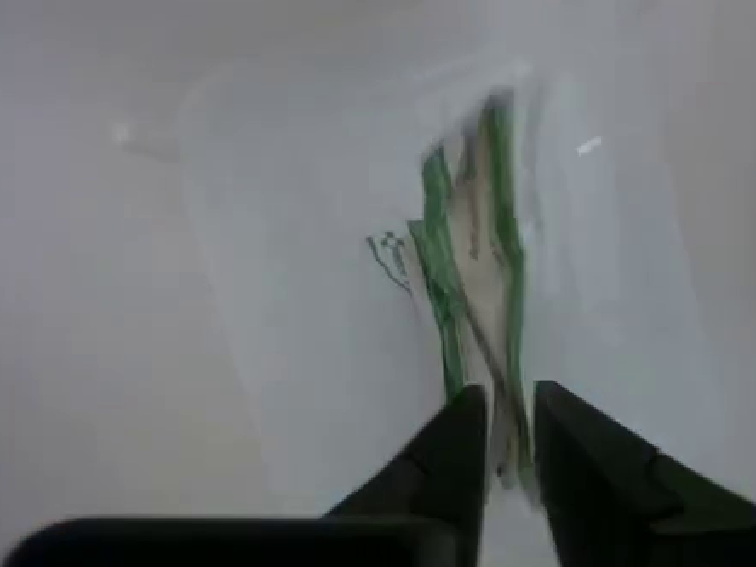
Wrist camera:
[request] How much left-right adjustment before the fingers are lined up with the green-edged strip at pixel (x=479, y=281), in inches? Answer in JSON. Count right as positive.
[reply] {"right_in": -0.2}
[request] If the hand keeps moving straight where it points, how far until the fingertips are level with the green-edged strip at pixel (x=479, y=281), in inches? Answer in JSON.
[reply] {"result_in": 1.5}
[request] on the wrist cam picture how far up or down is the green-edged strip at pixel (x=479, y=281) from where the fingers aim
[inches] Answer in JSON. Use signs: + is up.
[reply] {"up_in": 0.5}
